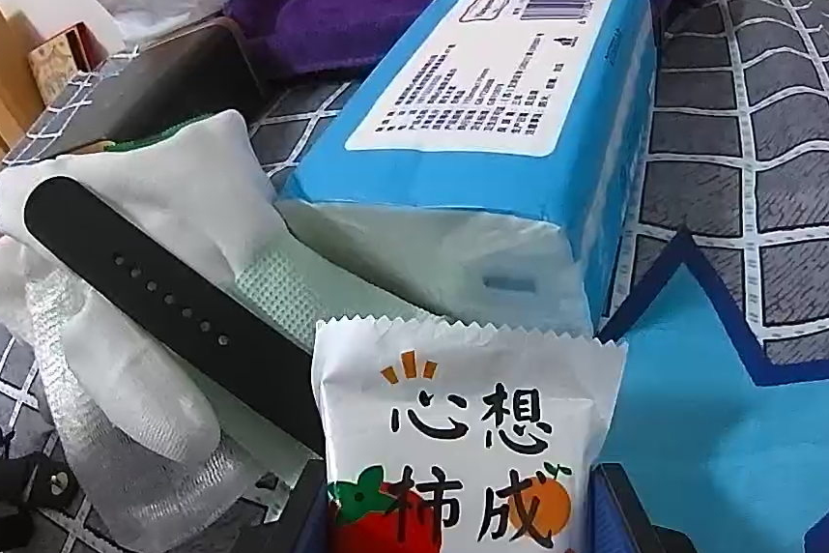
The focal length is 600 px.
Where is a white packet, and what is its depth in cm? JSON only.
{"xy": [464, 436], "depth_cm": 11.0}
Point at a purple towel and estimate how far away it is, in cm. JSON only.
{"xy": [335, 4], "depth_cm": 40.5}
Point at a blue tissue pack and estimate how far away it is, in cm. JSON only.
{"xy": [475, 174], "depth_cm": 14.8}
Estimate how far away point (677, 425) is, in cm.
15.0
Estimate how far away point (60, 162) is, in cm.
14.5
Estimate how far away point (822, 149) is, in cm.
18.4
